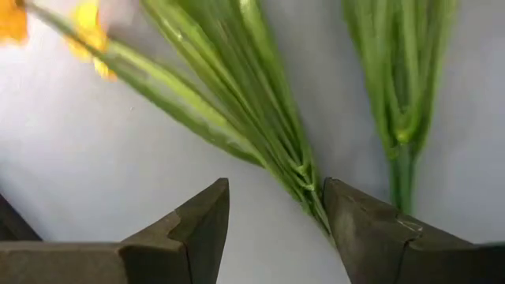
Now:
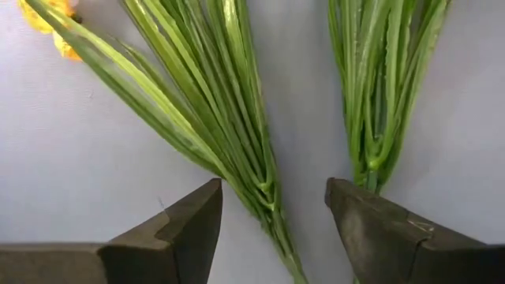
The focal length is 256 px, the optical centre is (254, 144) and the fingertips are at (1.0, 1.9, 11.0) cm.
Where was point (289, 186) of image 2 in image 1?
[326, 167]
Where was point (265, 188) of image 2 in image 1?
[303, 170]
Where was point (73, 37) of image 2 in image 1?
[110, 59]
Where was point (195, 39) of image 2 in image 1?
[219, 38]
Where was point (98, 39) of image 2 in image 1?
[131, 56]
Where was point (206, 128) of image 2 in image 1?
[238, 121]
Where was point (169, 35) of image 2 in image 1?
[194, 39]
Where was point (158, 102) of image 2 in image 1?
[192, 104]
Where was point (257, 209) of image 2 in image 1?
[296, 191]
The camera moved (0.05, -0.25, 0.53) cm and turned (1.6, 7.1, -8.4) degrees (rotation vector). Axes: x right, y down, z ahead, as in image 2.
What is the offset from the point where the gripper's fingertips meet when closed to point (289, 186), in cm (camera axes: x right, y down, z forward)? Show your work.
In image 1: (326, 167)
Lens distortion: small
With the camera's turn undone = (326, 167) rotated by (-1.6, -7.1, 8.4) degrees = (289, 181)
Shift in y = 181 - 186 = -5 px, too small to triangulate
Depth: about 10.9 cm
Right of the camera = (x - centre x) * depth / focal length = (289 - 254) * 10.9 / 256 = 1.5 cm
Down from the camera = (y - centre y) * depth / focal length = (186 - 144) * 10.9 / 256 = 1.8 cm
Offset = (right, down, depth) - fingertips = (1.5, 1.8, 10.9) - (1.0, 1.9, 11.0) = (0.5, -0.1, -0.1) cm
Between the fingers? yes
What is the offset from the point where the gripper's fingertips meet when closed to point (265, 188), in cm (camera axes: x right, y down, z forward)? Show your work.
In image 1: (303, 170)
Lens distortion: small
With the camera's turn undone = (303, 170) rotated by (-1.6, -7.1, 8.4) degrees = (266, 181)
Shift in y = 181 - 188 = -7 px, too small to triangulate
Depth: about 10.3 cm
Right of the camera = (x - centre x) * depth / focal length = (265 - 254) * 10.3 / 256 = 0.4 cm
Down from the camera = (y - centre y) * depth / focal length = (188 - 144) * 10.3 / 256 = 1.8 cm
Offset = (right, down, depth) - fingertips = (0.4, 1.8, 10.3) - (1.0, 1.9, 11.0) = (-0.6, -0.1, -0.7) cm
Between the fingers? yes
